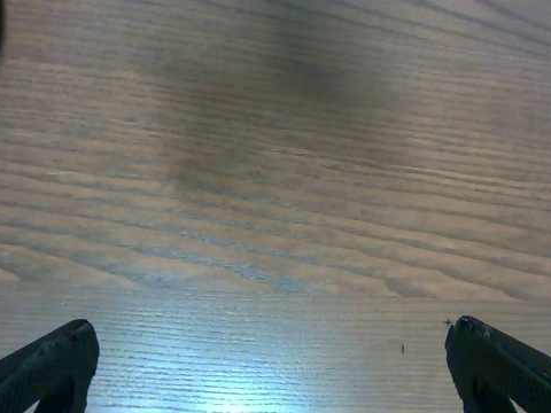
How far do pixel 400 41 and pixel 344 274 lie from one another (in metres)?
0.176

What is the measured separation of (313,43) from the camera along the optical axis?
26.7 centimetres

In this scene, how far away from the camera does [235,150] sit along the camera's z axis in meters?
0.255

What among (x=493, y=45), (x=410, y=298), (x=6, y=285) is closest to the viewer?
(x=6, y=285)

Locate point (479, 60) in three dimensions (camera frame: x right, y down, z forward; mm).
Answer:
(156, -112, 284)

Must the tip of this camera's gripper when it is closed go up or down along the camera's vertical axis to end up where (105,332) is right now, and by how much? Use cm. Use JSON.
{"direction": "down", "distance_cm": 4.6}

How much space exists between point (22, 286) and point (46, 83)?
131 millimetres

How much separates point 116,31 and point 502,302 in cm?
33.4

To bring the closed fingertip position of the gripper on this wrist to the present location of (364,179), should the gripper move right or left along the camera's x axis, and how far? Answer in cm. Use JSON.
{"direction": "right", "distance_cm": 6.5}

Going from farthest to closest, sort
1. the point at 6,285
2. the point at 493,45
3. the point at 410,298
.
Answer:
the point at 493,45, the point at 410,298, the point at 6,285

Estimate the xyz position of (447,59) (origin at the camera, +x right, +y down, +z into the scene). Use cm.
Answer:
(13.0, -11.2, 28.1)

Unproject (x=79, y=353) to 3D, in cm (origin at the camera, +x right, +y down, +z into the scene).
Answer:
(-4.6, 3.5, 8.7)

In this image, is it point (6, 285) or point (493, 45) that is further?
point (493, 45)

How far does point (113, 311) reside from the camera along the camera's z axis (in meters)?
0.237

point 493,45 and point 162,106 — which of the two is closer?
point 162,106

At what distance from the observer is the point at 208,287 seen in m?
0.246

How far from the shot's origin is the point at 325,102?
10.45 inches

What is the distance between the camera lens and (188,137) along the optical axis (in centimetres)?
25.1

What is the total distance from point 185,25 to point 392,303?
0.790 feet

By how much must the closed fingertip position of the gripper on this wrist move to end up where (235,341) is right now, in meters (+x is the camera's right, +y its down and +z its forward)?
(-0.025, 0.055, 0.151)

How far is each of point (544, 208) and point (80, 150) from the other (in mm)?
337

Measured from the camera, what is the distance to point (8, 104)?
0.777 ft

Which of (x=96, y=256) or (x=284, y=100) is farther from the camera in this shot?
(x=284, y=100)

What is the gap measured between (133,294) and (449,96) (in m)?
0.265

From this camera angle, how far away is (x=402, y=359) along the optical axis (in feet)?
0.854

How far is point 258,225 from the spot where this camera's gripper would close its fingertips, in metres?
0.160

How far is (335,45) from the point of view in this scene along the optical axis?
0.884 feet
